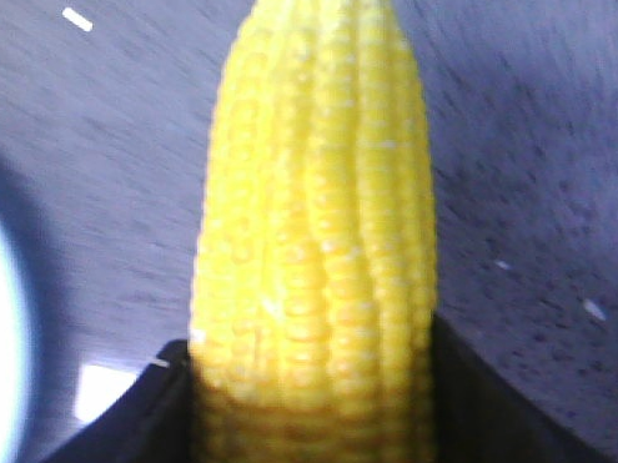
- how far is it pixel (515, 210) to pixel (448, 290)
a. 3.5 centimetres
b. 1.6 centimetres
c. 2.4 centimetres
d. 5.0 centimetres
- a. 3.5 centimetres
- Please give distance of pixel (245, 126) from pixel (284, 111). Give it in cm.
- 0.8 centimetres.
- Depth estimate for pixel (396, 298), please.
a. 15.2 centimetres
b. 9.6 centimetres
- b. 9.6 centimetres
- How far away from the viewer does pixel (286, 388) sit?
a. 9.0 centimetres
b. 21.6 centimetres
c. 33.6 centimetres
d. 13.9 centimetres
- a. 9.0 centimetres
- From the camera, how far is pixel (245, 126)?
a. 22.5 centimetres
b. 49.5 centimetres
c. 108.7 centimetres
d. 10.3 centimetres
- d. 10.3 centimetres
- Can you see whether pixel (517, 370) or pixel (284, 111) is farther from the camera?
a. pixel (517, 370)
b. pixel (284, 111)
- a. pixel (517, 370)
